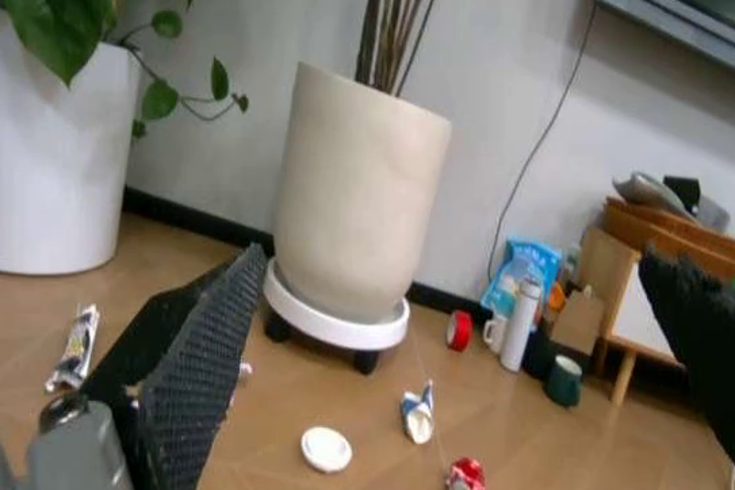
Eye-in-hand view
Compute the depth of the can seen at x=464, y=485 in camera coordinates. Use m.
Approx. 0.788 m
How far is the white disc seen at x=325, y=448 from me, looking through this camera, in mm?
Approx. 801 mm
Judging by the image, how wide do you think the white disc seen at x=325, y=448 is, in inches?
Approx. 3.7 in
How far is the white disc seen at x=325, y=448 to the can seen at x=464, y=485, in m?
Approx. 0.259 m
